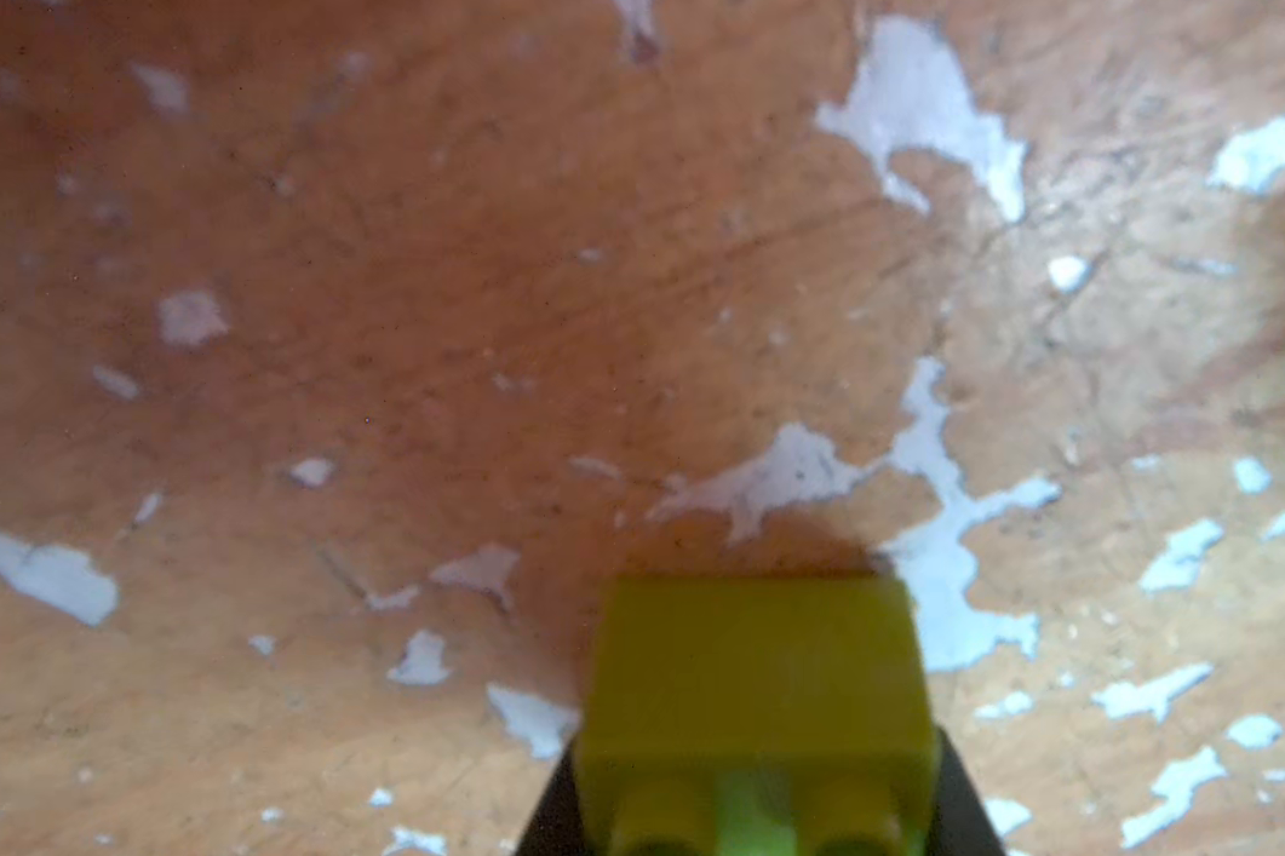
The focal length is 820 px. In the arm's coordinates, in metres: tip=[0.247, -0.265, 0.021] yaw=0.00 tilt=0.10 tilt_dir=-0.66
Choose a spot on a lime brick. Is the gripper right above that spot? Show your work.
Lime brick: at (755, 691)
Going straight down, the gripper lands at: (764, 774)
Gap right in the picture ~ -0.001 m
Gap up in the picture ~ 0.026 m
Picture right, in the arm's axes = (cos(yaw), sin(yaw)) = (cos(0.00), sin(0.00)) = (1.000, 0.000)
Picture up, in the arm's axes = (-sin(yaw), cos(yaw)) = (0.000, 1.000)
Move = gap right * picture right + gap up * picture up = -0.001 * (1.000, 0.000) + 0.026 * (0.000, 1.000) = (-0.001, 0.026) m
New position = tip + move = (0.247, -0.265) + (-0.001, 0.026) = (0.246, -0.239) m
Length of the move = sqrt((-0.001)**2 + 0.026**2) = 0.026 m
Lined up (within 0.02 m)? 0.026 >= 0.02, so no
